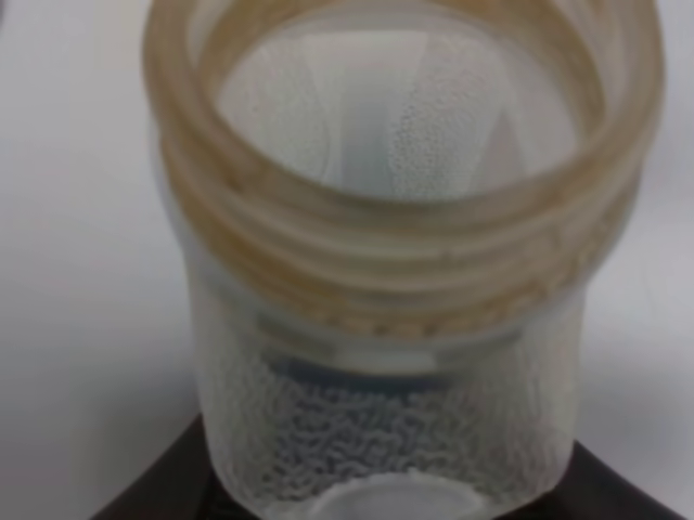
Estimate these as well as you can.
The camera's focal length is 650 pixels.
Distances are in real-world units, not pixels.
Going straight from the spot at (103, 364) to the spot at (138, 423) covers two centimetres.
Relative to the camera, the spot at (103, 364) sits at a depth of nineteen centimetres.
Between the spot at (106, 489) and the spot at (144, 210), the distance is nine centimetres.
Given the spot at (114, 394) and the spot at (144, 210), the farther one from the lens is the spot at (144, 210).
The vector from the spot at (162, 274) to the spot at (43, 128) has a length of eight centimetres.
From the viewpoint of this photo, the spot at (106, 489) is seventeen centimetres away.
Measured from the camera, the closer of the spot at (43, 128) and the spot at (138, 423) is the spot at (138, 423).
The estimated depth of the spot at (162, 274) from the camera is twenty centimetres.
